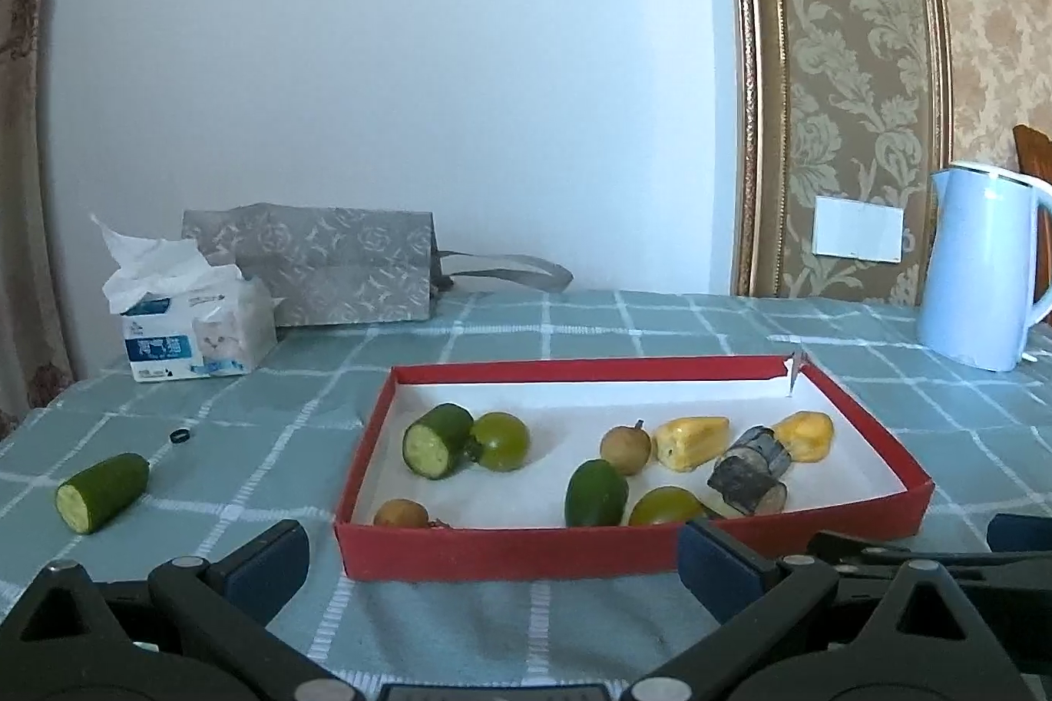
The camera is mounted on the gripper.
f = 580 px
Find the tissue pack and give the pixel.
(193,328)

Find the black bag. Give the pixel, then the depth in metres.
not in view

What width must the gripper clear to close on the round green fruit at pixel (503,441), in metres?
0.033 m

